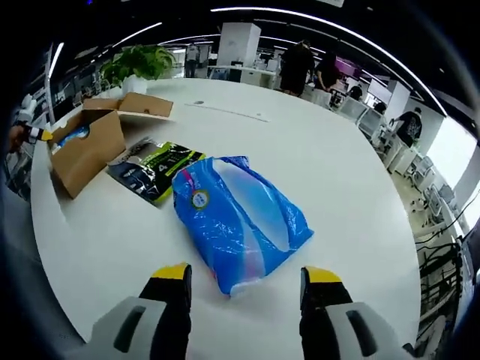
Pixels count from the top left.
**gripper aperture needed for the soft blue plastic bag at (245, 228), in centimeters? Answer in JSON.**
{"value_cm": 8.7}

**I'd like the distance from the camera to the soft blue plastic bag at (245, 228). Report lengths in centimeters. Answer in JSON.**
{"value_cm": 12.1}

